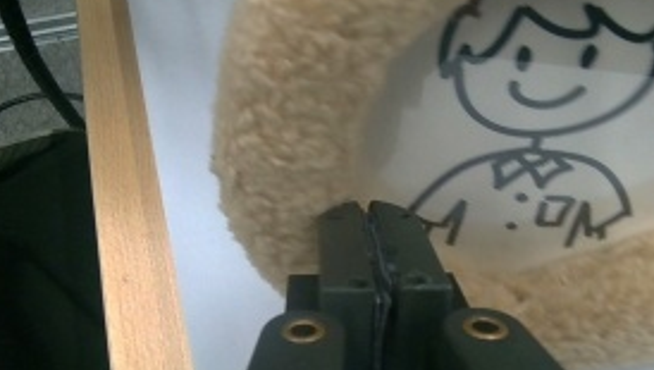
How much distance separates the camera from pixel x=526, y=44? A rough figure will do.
Around 4 inches
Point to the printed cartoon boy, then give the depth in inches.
x=543, y=106, 4 inches
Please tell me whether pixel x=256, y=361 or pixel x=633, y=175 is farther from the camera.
Pixel x=633, y=175
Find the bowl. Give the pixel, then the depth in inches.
Not visible
